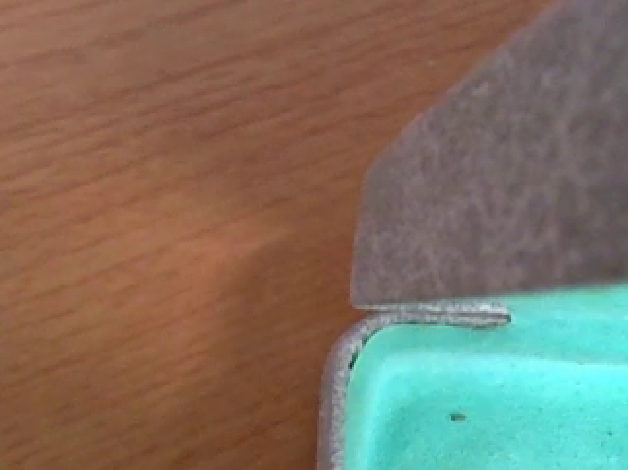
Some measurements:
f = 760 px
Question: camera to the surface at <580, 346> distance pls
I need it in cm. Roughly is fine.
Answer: 10 cm

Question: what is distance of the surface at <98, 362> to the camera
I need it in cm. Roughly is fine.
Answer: 10 cm

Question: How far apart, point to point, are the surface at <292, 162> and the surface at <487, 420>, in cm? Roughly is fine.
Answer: 4 cm

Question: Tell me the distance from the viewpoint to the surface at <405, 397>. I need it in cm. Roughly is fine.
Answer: 10 cm

